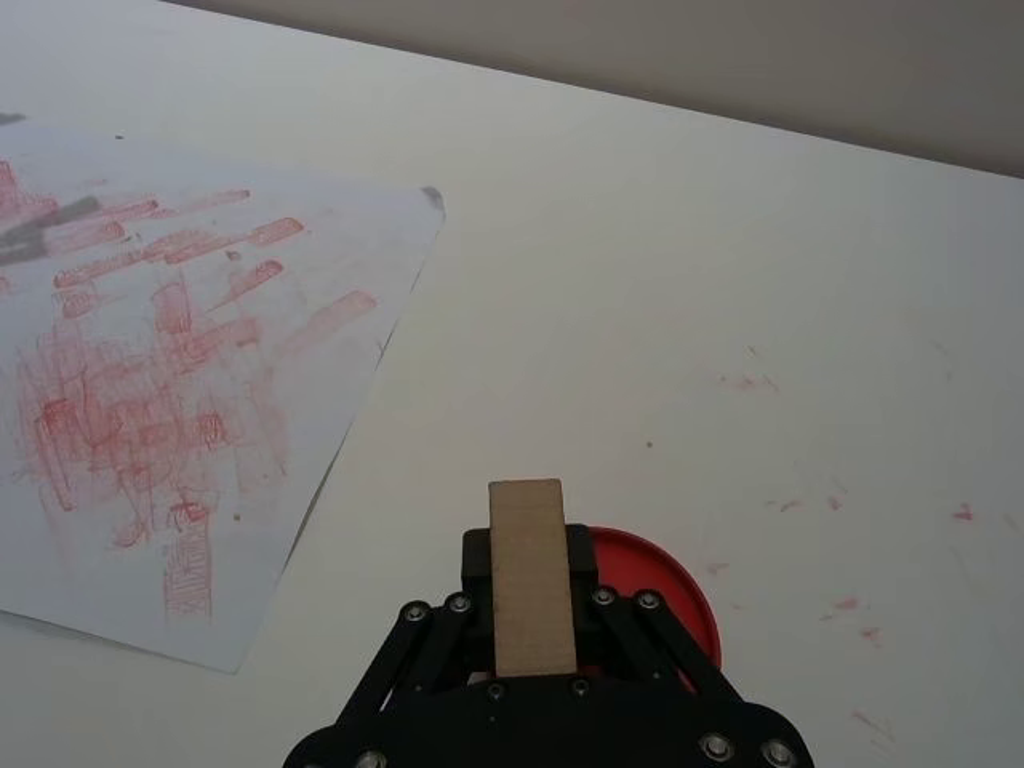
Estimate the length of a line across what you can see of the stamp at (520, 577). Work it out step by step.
True size ≈ 1.7 cm
Edges: (493, 579), (569, 575)
Size in the image = √((569 − 493)² + (579 − 575)²) = 76 px
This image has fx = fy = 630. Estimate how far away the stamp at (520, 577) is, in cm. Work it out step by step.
Depth = focal length × true size / size in the image = 630 × 1.7 / 76 = 14.1 cm
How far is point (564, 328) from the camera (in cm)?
24.6
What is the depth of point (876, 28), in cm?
31.0
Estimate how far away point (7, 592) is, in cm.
17.9
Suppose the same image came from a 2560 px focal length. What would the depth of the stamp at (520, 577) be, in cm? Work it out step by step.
Depth = focal length × true size / size in the image = 2560 × 1.7 / 76 = 57.3 cm
